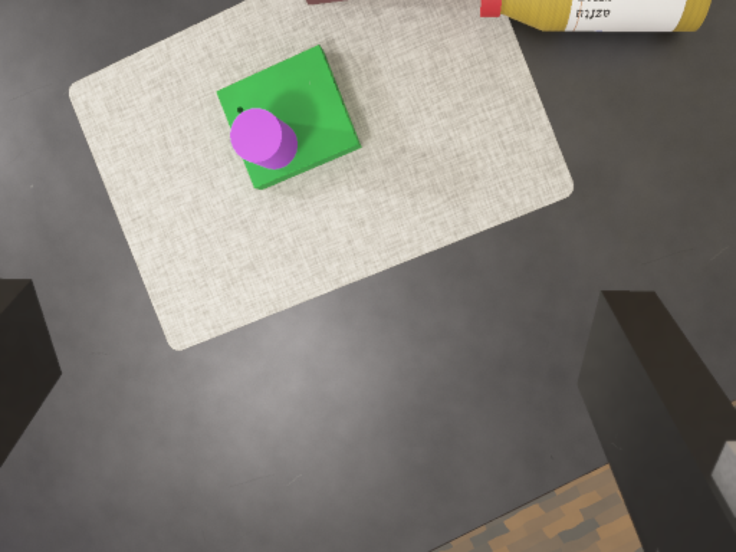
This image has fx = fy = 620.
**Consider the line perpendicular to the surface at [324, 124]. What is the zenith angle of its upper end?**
0°

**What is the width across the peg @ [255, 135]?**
35mm

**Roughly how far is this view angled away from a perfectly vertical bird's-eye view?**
8°

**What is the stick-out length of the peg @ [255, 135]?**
44mm

